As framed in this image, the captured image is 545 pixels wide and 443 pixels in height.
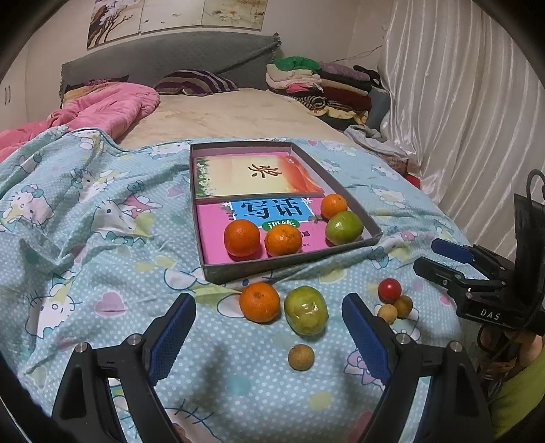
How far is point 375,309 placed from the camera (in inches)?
8.12

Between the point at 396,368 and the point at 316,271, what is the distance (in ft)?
0.55

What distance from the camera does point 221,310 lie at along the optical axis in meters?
0.18

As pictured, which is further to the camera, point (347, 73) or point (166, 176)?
point (347, 73)

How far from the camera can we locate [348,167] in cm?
46.6

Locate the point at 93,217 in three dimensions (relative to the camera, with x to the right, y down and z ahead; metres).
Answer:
(-0.226, -0.027, 0.195)

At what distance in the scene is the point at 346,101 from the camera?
4.688 feet

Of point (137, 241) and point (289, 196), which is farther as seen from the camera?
point (289, 196)

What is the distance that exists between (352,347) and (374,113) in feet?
6.41

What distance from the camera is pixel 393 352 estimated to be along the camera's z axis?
6.2 cm

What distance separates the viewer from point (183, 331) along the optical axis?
0.302 ft

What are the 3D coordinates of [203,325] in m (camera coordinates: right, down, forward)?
(-0.057, 0.074, 0.161)

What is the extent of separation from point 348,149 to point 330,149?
0.267ft

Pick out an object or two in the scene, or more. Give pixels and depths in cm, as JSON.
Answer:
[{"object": "small brown fruit", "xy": [300, 357], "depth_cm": 15.1}, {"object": "blue patterned bedspread", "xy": [102, 239], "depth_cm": 20.2}, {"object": "green fruit", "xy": [344, 227], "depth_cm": 23.9}, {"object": "red fruit", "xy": [389, 289], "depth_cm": 21.0}, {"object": "shallow grey box", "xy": [373, 229], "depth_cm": 26.3}]

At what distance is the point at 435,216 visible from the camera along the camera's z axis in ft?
1.20

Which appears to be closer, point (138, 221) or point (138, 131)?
point (138, 221)

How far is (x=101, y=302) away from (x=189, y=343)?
105 mm

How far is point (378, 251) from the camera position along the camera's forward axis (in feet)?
0.78
